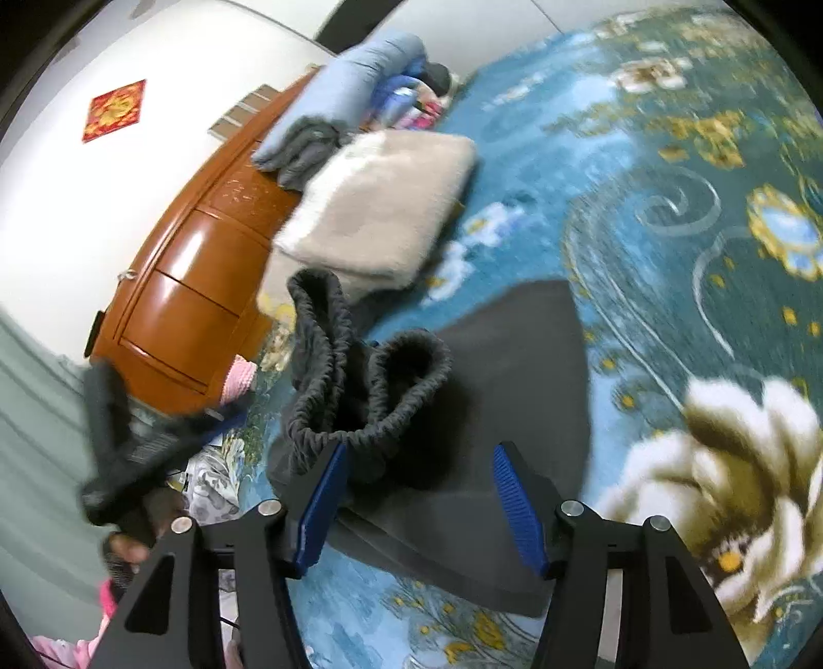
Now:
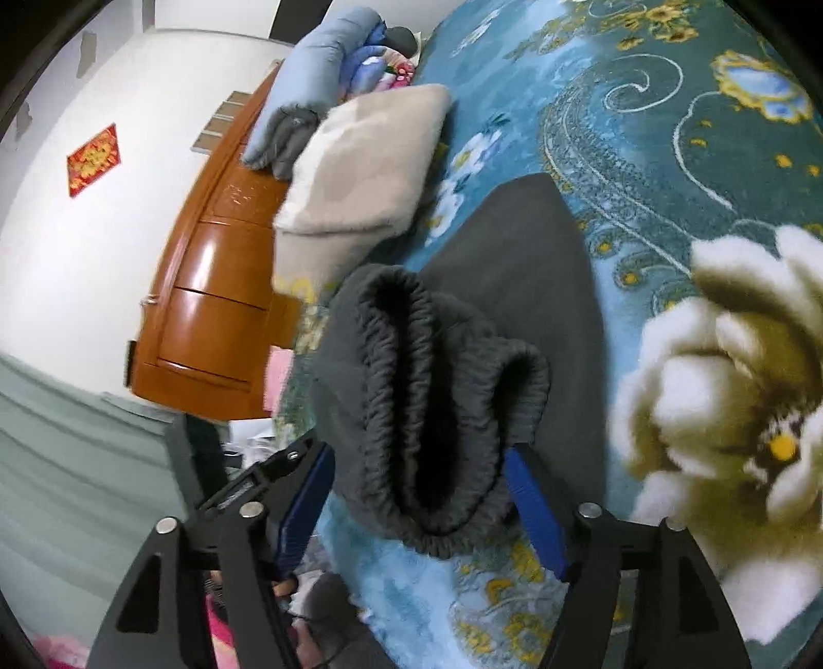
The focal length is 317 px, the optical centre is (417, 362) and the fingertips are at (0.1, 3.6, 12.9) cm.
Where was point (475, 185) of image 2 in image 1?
[486, 258]
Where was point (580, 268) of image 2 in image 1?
[582, 380]
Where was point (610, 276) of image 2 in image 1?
[609, 394]
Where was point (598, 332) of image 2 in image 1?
[587, 444]
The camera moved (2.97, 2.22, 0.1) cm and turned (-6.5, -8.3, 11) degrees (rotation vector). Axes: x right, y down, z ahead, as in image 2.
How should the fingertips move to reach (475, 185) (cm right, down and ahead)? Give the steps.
In image 1: (486, 258)
Lens distortion: too large to triangulate
Depth ≈ 28.0 cm
Right of the camera ≈ 5.8 cm
Down from the camera ≈ -18.0 cm
Offset = (right, down, depth) − fingertips = (5.8, -18.0, 28.0) − (0.1, 3.6, 12.9) = (5.7, -21.6, 15.1) cm
Between the fingers? no
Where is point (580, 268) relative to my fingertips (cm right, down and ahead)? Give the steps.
In image 1: (582, 380)
Lens distortion: large, but it has little effect on this depth
With the camera's turn undone = (582, 380) rotated by (6.5, 8.3, -11) degrees = (643, 304)
Shift in x = 643 − 580 = 63 px
Pixels from centre = 643 − 417 = 226 px
Depth = (focal length × move right − pixels from centre × move ahead) / shift = (317 × 2.97 − 226 × 0.1) / 63 = (941.49 − 22.6) / 63 = 918.89 / 63 = 14.6 cm
Right of the camera ≈ 8.6 cm
Down from the camera ≈ -5.0 cm
Offset = (right, down, depth) − fingertips = (8.6, -5.0, 14.6) − (0.1, 3.6, 12.9) = (8.5, -8.6, 1.7) cm
Between the fingers? no
